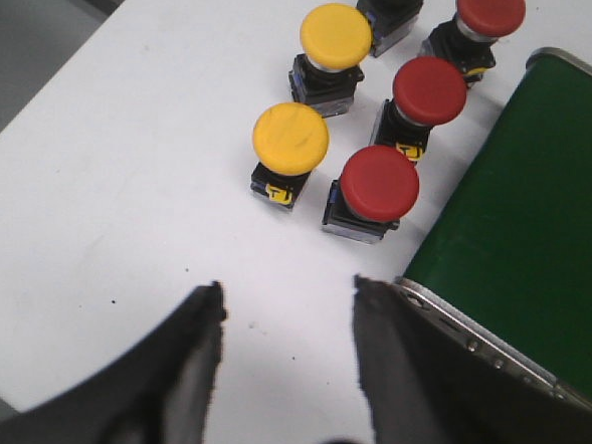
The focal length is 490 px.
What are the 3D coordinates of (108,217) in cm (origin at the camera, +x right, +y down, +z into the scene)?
(-11.5, -0.3, 30.0)

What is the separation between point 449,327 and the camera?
0.244 meters

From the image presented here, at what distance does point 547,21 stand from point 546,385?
0.262 meters

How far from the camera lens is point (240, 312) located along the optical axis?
294 mm

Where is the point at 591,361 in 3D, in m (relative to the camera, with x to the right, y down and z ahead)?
(0.135, 0.064, 0.233)

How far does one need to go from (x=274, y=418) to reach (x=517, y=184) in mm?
181

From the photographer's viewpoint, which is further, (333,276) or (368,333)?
(333,276)

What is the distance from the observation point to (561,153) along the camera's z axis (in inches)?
10.09

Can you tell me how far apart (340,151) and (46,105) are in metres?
0.192

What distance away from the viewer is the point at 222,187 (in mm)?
310

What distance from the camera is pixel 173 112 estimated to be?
0.319 meters

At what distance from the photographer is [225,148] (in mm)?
316

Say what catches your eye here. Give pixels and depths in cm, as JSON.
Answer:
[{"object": "yellow button", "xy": [288, 145], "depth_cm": 24.0}, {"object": "white table", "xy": [117, 183], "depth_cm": 30.6}, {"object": "green belt", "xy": [518, 215], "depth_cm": 24.7}]

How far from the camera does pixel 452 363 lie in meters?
0.084

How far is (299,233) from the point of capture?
307 mm

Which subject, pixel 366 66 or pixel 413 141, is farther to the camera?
pixel 366 66

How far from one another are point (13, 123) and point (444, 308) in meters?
0.280

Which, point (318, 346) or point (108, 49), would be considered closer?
point (318, 346)
